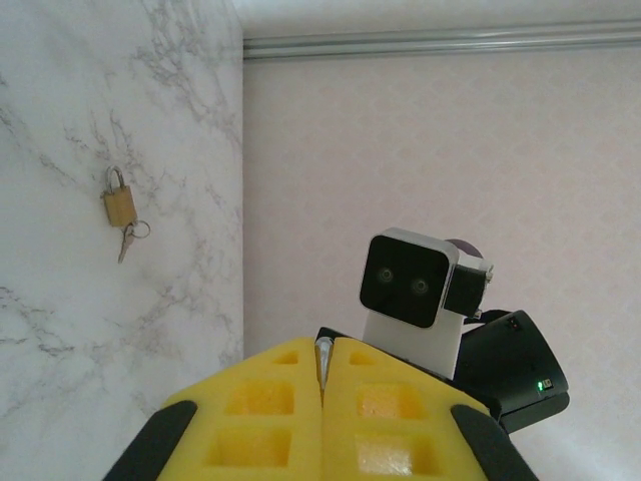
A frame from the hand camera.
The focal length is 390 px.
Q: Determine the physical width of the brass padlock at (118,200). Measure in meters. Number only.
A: 0.020
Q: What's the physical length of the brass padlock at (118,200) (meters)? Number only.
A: 0.042
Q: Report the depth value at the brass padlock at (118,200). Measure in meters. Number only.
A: 0.281
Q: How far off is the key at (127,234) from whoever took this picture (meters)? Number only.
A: 0.306
